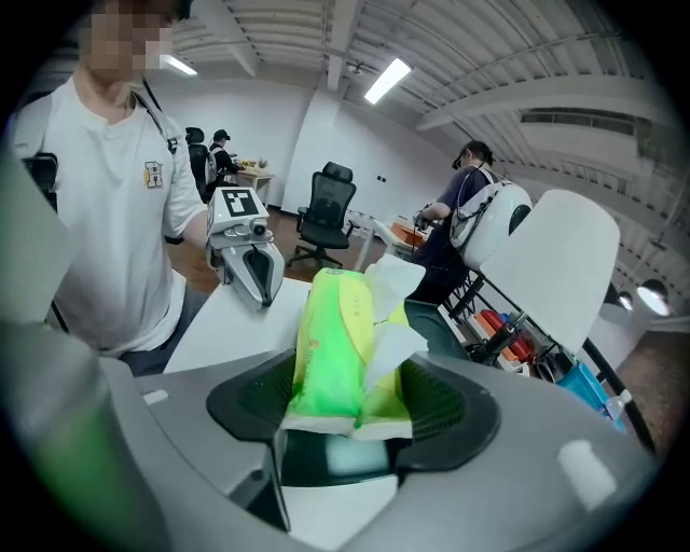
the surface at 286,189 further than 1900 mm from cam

Yes.

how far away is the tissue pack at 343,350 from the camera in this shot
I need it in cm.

8.3 cm.

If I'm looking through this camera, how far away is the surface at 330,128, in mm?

2394 mm.

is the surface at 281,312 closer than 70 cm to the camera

Yes.

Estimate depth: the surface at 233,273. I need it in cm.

19.2 cm.

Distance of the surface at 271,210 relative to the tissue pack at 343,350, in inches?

145.1 in.

